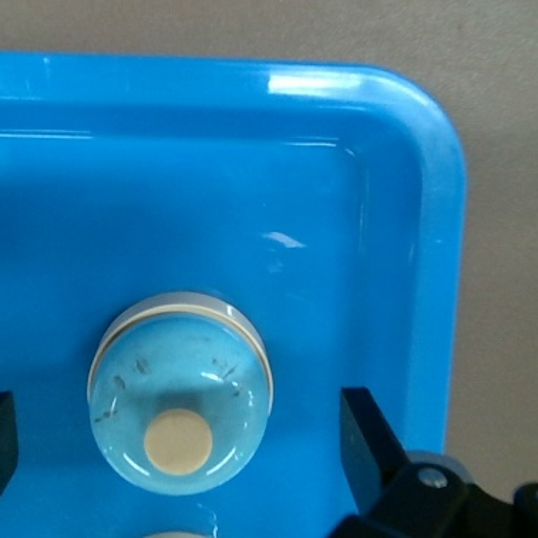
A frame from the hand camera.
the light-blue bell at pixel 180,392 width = 61 mm.
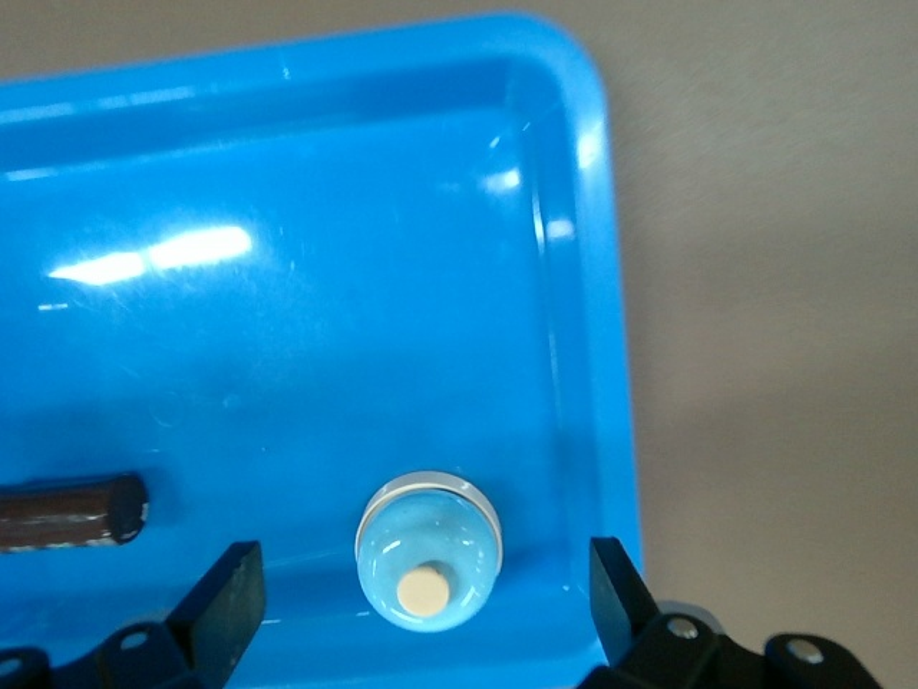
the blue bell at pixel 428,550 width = 61 mm.
